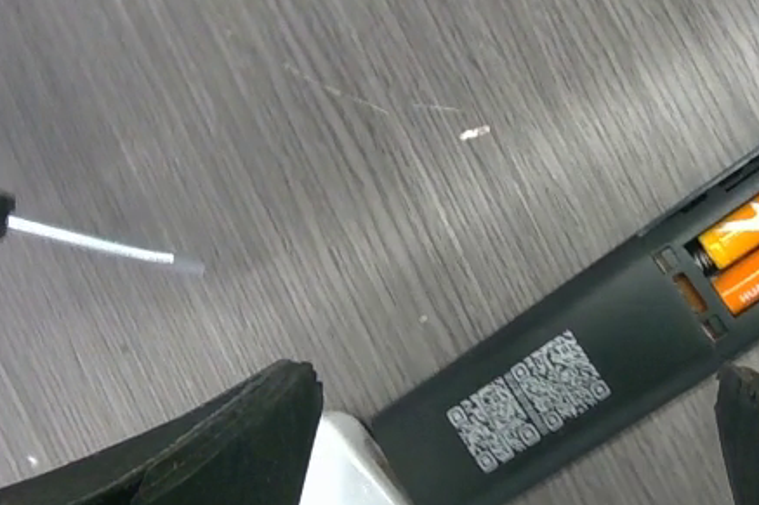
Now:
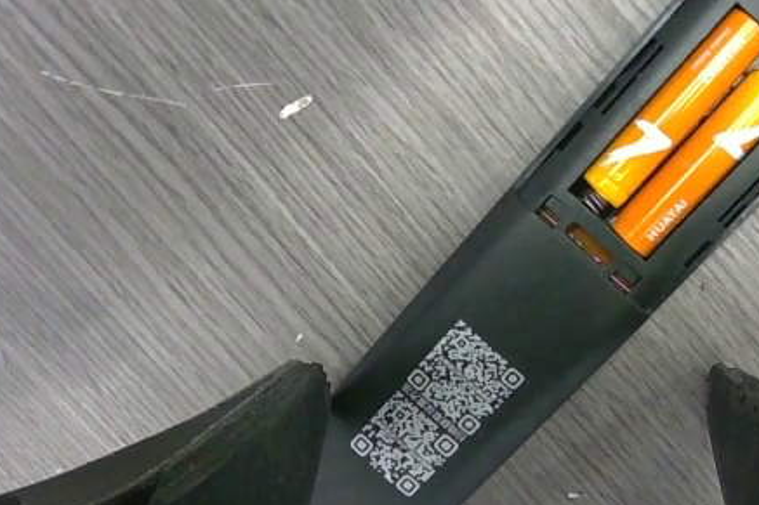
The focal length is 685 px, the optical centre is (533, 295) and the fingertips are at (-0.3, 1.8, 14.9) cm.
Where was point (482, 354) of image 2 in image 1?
[580, 363]
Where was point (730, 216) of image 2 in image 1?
out of view
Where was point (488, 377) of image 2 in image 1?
[580, 383]
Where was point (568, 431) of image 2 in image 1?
[630, 452]
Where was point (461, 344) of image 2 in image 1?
[563, 350]
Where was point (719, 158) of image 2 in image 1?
out of view
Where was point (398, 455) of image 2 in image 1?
[485, 432]
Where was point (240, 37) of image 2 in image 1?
[446, 70]
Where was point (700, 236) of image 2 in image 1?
out of view
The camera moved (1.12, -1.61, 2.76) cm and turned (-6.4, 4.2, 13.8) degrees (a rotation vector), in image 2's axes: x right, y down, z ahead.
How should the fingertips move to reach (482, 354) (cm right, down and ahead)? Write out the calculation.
In image 1: (580, 363)
Lens distortion: small
Corrected for the turn = (580, 363) rotated by (6.4, -4.2, -13.8) degrees = (536, 280)
Parallax in y = 280 − 354 = -74 px
Pixels from centre = 280 − 295 = -15 px
Depth = (focal length × move down − pixels from centre × move ahead) / parallax = (685 × (-1.61) − (-15) × 2.76) / (-74) = (-1102.85 − (-41.4)) / (-74) = -1061.45 / (-74) = 14.3 cm
Right of the camera = (x − centre x) × depth / focal length = (482 − 533) × 14.3 / 685 = -1.1 cm
Down from the camera = (y − centre y) × depth / focal length = (354 − 295) × 14.3 / 685 = 1.2 cm
From the fingertips = (right, down, depth) − fingertips = (-1.1, 1.2, 14.3) − (-0.3, 1.8, 14.9) = (-0.8, -0.6, -0.6) cm
Between the fingers? yes
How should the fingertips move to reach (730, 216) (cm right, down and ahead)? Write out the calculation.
In image 1: out of view, so can't triangulate
Depth by eye ≈ 13.4 cm
Right of the camera = (x − centre x) × depth / focal length = (730 − 533) × 13.4 / 685 = 3.9 cm
Down from the camera = (y − centre y) × depth / focal length = (216 − 295) × 13.4 / 685 = -1.5 cm
From the fingertips = (right, down, depth) − fingertips = (3.9, -1.5, 13.4) − (-0.3, 1.8, 14.9) = (4.2, -3.3, -1.5) cm
Between the fingers? no
